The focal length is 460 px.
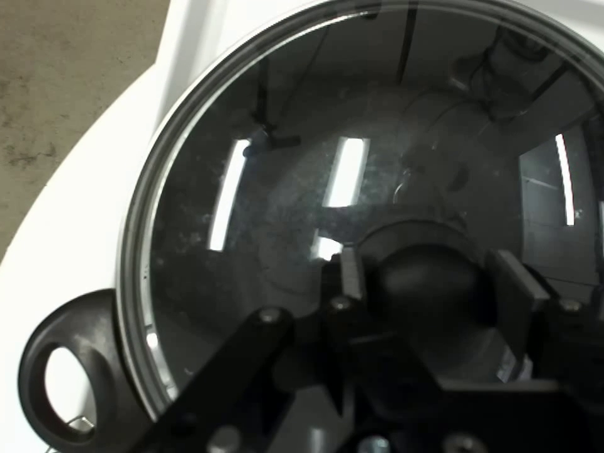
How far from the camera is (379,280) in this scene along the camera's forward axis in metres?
0.155

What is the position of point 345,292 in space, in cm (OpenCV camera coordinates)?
(1.3, 1.9, 13.4)

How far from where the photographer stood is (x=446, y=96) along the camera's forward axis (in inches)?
8.10

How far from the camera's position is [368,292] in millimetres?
157

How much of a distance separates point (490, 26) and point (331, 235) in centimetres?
11.4

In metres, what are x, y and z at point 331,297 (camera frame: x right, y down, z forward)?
(0.008, 0.020, 0.132)

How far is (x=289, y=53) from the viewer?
0.203 metres

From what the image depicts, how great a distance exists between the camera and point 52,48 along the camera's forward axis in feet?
3.952

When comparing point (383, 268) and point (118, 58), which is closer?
point (383, 268)

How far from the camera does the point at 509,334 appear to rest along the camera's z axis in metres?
0.144

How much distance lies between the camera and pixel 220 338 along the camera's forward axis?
8.46 inches

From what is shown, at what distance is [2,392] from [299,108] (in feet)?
1.165

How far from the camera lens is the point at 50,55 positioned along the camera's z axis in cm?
120.6

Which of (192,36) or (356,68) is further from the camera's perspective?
(192,36)

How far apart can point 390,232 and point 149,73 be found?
274 millimetres

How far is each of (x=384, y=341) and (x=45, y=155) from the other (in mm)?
1321

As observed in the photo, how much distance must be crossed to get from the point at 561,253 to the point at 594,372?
0.126 metres

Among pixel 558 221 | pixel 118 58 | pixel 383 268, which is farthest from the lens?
pixel 118 58

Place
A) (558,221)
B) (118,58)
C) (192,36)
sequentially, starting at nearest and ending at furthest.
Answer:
(558,221), (192,36), (118,58)

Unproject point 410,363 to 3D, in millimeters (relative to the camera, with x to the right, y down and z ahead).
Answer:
(22, 28, 93)

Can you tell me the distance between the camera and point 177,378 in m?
0.210

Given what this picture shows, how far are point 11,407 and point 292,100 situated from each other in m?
0.357
